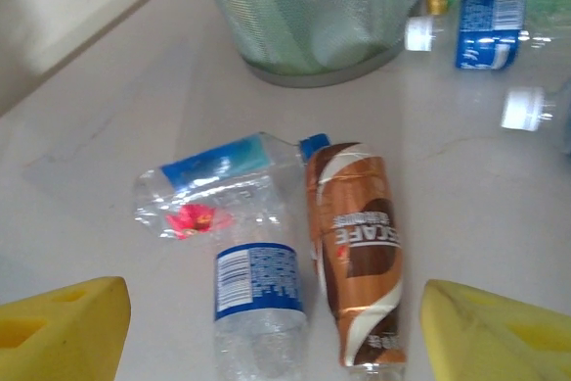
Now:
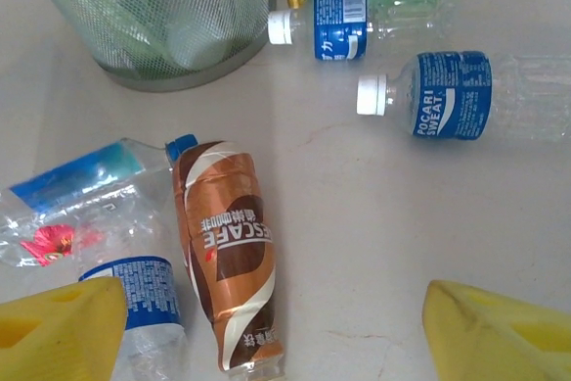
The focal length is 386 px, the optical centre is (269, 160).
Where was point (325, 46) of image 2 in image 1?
[468, 54]
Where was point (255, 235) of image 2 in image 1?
[387, 239]
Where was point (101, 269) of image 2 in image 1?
[236, 250]
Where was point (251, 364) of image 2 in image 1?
[373, 366]
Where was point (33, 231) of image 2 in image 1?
[179, 207]
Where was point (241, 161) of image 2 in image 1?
[376, 164]
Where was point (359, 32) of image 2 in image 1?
[511, 41]
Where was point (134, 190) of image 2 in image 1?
[268, 181]
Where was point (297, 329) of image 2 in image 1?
[419, 341]
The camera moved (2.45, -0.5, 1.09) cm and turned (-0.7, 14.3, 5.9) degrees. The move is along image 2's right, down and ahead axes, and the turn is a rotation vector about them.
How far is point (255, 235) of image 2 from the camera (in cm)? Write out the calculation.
In image 1: (387, 239)
Lens distortion: small
With the camera's turn undone = (387, 239) rotated by (0.7, -14.3, -5.9) degrees = (294, 224)
Disparity in x = 294 - 255 = 39 px
Pixels from centre = 294 - 269 = 25 px
Depth = (focal length × move right - pixels from centre × move ahead) / disparity = (386 × 2.45 - 25 × 1.09) / 39 = (945.7 - 27.25) / 39 = 918.45 / 39 = 23.6 cm
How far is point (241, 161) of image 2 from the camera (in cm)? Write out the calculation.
In image 1: (376, 164)
Lens distortion: small
With the camera's turn undone = (376, 164) rotated by (0.7, -14.3, -5.9) degrees = (277, 153)
Disparity in x = 277 - 241 = 36 px
Pixels from centre = 277 - 269 = 8 px
Depth = (focal length × move right - pixels from centre × move ahead) / disparity = (386 × 2.45 - 8 × 1.09) / 36 = (945.7 - 8.72) / 36 = 936.98 / 36 = 26.0 cm
